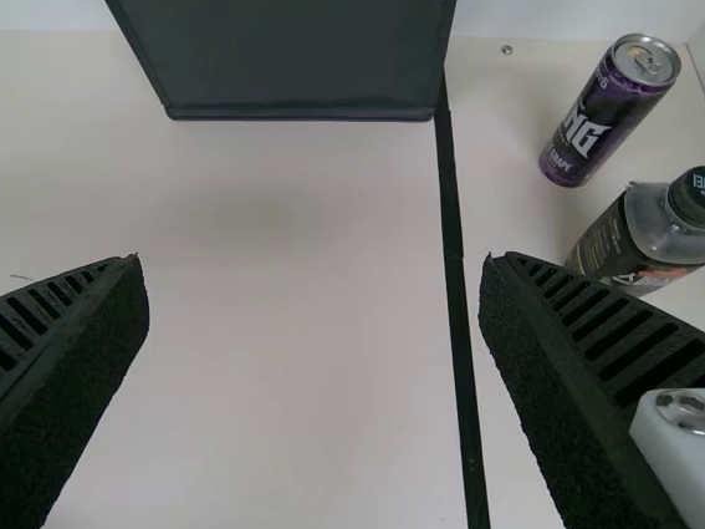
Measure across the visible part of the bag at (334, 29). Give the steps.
Physical size ≈ 28.1 cm
Opposite edges: (122, 29), (449, 29)
Size in the image = 449 − 122 = 327 px
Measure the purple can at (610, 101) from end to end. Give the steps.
Physical size ≈ 15.6 cm
Opposite edges: (547, 176), (662, 41)
Size in the image = √((662 − 547)² + (176 − 41)²) = 177 px
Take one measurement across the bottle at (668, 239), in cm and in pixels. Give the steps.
Physical size ≈ 7.3 cm
Opposite edges: (620, 194), (698, 267)
Size in the image = √((698 − 620)² + (267 − 194)²) = 107 px
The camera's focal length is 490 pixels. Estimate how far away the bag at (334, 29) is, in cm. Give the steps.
Distance from the camera = focal length × physical size / size in the image = 490 × 28.1 / 327 = 42.1 cm
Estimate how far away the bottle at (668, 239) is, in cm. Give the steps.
Distance from the camera = focal length × physical size / size in the image = 490 × 7.3 / 107 = 33.4 cm
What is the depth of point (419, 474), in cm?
38.8
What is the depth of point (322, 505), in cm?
37.7
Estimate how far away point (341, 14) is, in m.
0.396
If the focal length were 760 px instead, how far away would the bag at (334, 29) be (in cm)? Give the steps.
Distance from the camera = focal length × physical size / size in the image = 760 × 28.1 / 327 = 65.3 cm
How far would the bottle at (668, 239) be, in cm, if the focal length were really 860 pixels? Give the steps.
Distance from the camera = focal length × physical size / size in the image = 860 × 7.3 / 107 = 58.7 cm
